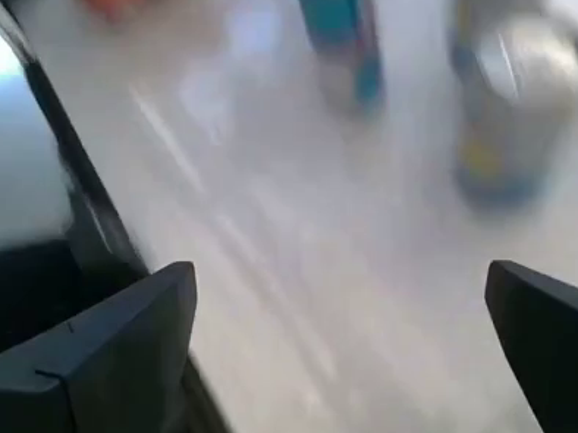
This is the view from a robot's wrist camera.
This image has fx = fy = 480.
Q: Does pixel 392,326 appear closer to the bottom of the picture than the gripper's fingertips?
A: Yes.
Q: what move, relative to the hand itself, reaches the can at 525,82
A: Go 10.0 centimeters right, 2.8 centimeters up and 14.3 centimeters forward.
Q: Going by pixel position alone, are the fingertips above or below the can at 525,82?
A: The fingertips appear below the can at 525,82 in the picture.
